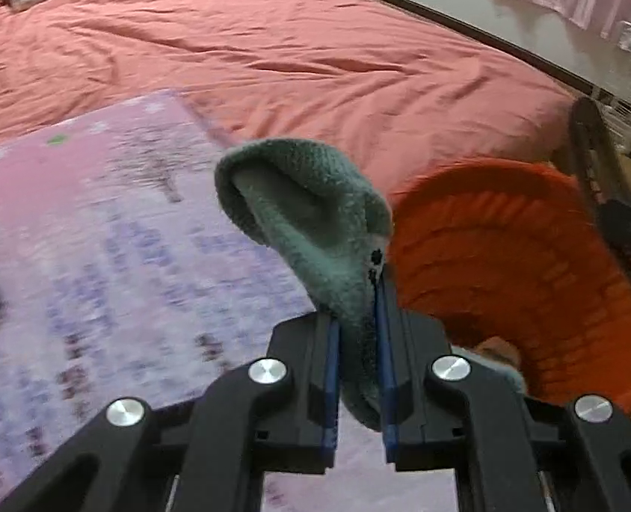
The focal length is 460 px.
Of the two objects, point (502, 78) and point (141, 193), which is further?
point (502, 78)

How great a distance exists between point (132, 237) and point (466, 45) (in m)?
1.202

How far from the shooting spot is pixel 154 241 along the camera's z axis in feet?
1.067

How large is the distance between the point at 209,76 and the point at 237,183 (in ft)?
3.356

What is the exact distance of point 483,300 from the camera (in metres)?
0.524

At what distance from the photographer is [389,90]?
0.987m

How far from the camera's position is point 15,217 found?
329 millimetres

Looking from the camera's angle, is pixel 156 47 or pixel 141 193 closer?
pixel 141 193

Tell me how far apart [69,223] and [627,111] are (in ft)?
7.583

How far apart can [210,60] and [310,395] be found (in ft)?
3.839

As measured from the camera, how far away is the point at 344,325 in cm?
10.3

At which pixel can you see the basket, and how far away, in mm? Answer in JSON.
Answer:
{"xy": [512, 253], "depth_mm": 470}

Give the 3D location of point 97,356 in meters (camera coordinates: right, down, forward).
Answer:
(-0.136, 0.067, 0.260)

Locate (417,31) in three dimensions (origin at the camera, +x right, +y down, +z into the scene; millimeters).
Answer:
(311, -690, 1270)

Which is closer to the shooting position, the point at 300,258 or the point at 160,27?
the point at 300,258

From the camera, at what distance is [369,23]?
128.4cm

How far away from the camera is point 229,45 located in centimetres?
116.3

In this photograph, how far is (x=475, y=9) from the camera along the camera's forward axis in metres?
2.331
